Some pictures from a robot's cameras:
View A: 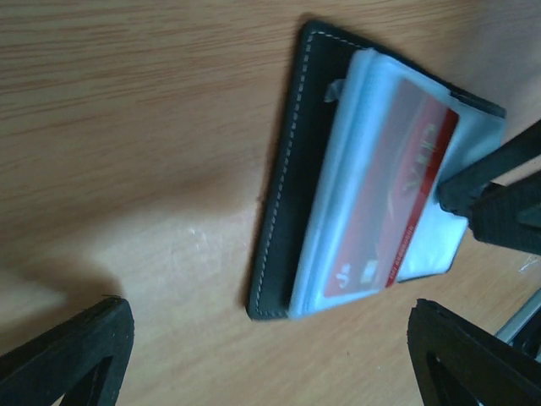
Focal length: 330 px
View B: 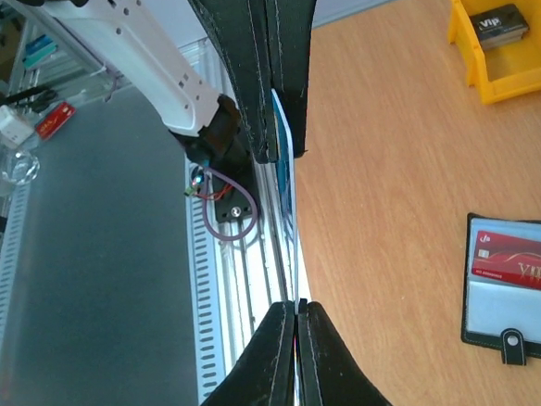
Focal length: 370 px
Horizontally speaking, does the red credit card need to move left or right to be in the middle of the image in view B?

left

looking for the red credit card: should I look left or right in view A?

right

